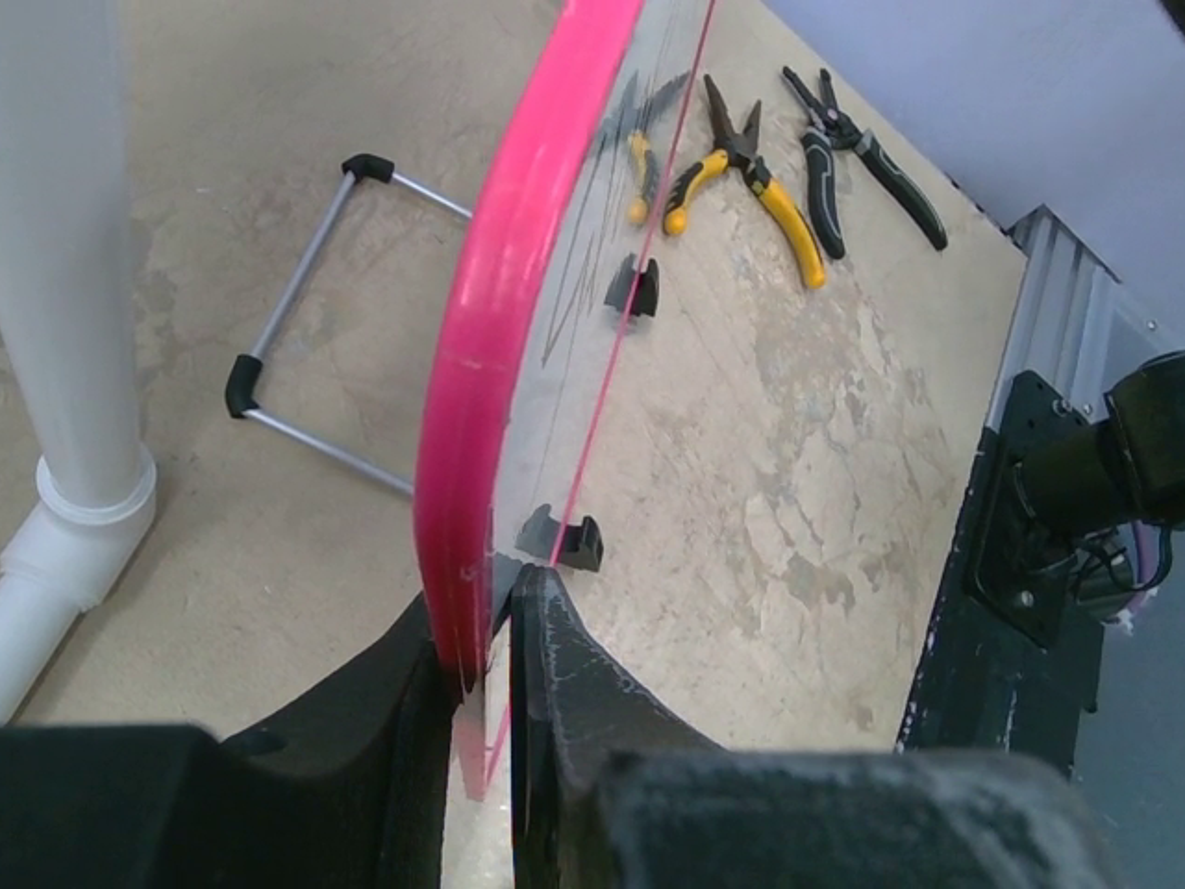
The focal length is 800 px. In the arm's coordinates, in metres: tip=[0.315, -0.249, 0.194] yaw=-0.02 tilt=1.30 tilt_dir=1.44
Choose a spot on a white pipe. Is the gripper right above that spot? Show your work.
White pipe: at (12, 56)
Spot straight below the gripper: (331, 704)
Gap right in the picture ~ -0.085 m
Gap up in the picture ~ 0.052 m
Picture right, in the arm's axes = (cos(yaw), sin(yaw)) = (cos(-0.02), sin(-0.02)) = (1.000, -0.020)
Picture up, in the arm's axes = (-sin(yaw), cos(yaw)) = (0.020, 1.000)
Move = gap right * picture right + gap up * picture up = -0.085 * (1.000, -0.020) + 0.052 * (0.020, 1.000) = (-0.084, 0.054) m
Goal = tip + move = (0.315, -0.249) + (-0.084, 0.054) = (0.231, -0.195) m
Distance to move = sqrt((-0.084)**2 + 0.054**2) = 0.100 m
Lined up (within 0.02 m)? 0.100 >= 0.02, so no
